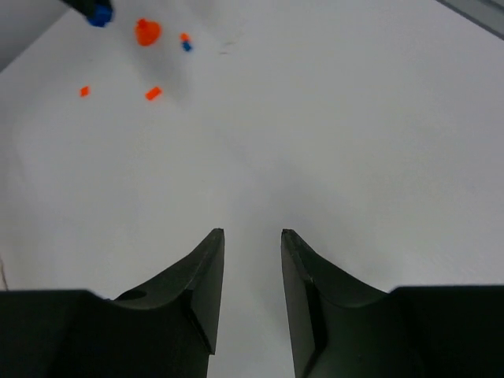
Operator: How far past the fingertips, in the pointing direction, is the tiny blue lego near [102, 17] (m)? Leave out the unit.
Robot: 0.215
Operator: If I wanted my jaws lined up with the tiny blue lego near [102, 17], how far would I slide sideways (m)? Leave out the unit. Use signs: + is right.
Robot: -0.133
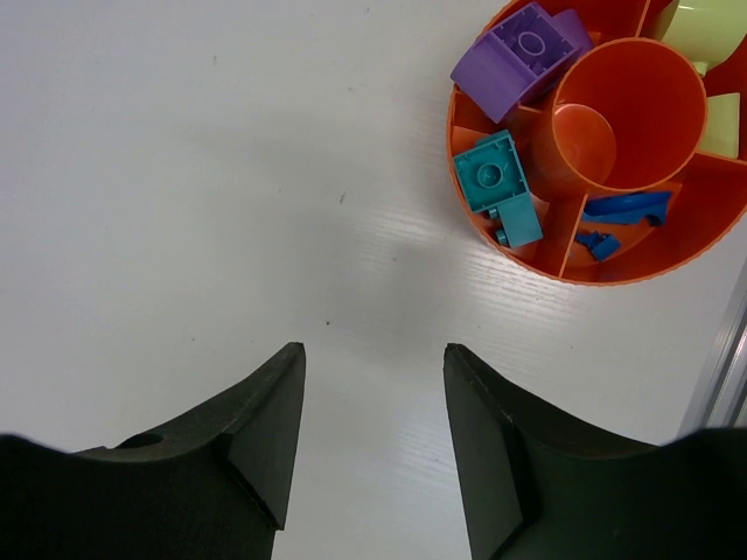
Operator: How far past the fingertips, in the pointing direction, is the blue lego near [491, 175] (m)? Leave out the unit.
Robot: 0.121
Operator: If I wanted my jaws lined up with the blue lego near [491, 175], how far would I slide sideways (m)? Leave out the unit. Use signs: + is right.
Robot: +0.062
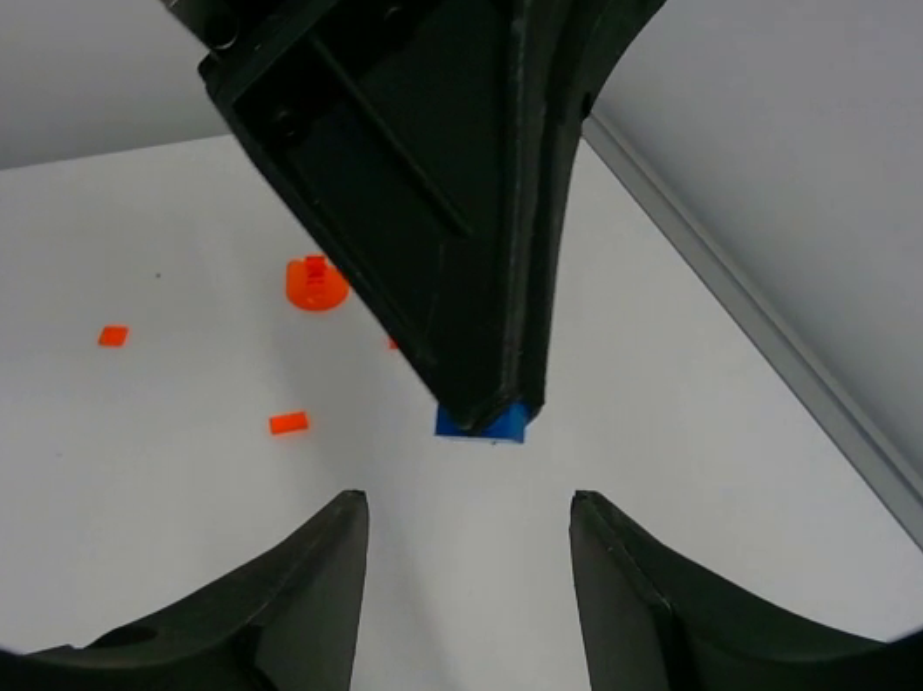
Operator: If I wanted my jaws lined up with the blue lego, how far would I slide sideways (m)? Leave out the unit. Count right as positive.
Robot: +0.008
